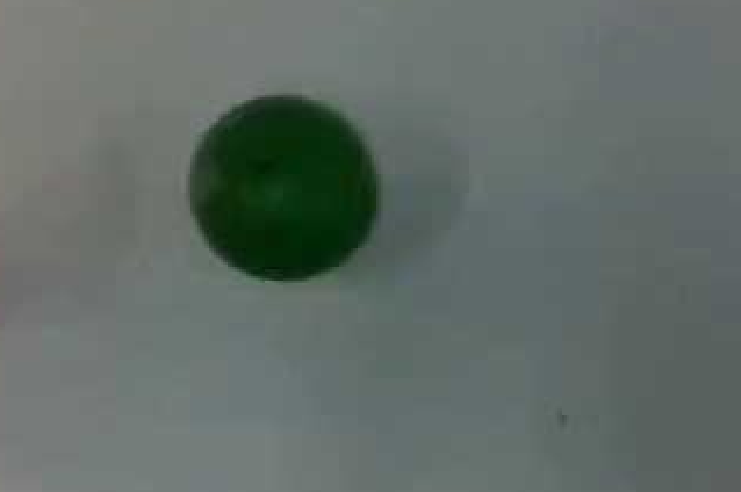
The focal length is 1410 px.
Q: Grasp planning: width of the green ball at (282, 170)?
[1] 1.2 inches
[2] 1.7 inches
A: 2
